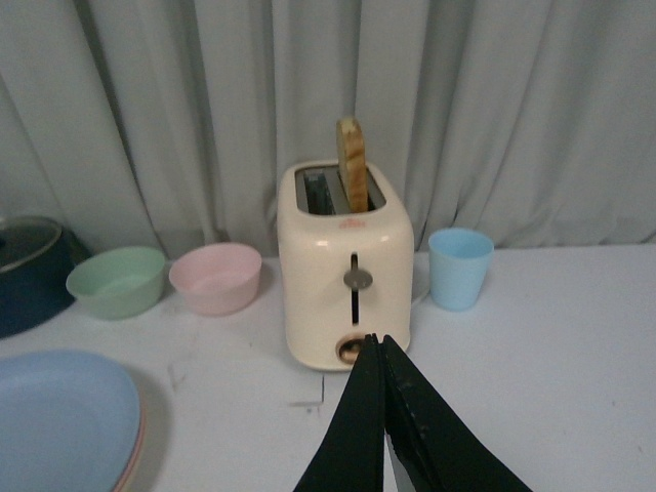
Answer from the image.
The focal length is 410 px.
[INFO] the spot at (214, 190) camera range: 58.6 centimeters
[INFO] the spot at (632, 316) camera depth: 50.6 centimeters
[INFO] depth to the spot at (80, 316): 54.6 centimeters
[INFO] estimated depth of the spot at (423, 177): 57.0 centimeters
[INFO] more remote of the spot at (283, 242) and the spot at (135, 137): the spot at (135, 137)
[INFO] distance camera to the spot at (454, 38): 47.9 centimeters
